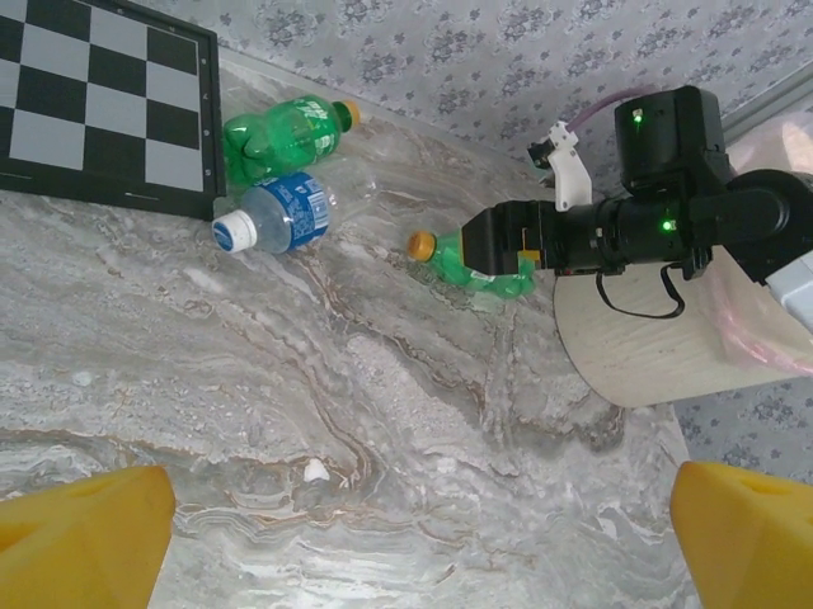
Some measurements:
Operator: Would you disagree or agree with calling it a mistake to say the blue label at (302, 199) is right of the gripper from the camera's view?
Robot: agree
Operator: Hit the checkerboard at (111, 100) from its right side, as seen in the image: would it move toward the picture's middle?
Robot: no
